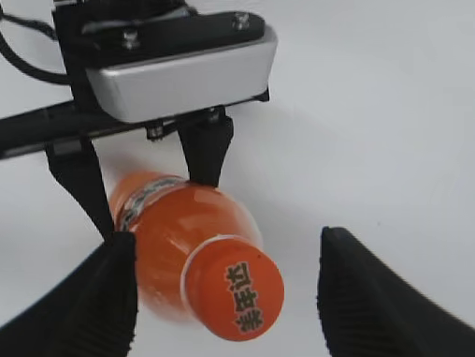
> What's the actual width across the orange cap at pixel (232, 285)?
34 millimetres
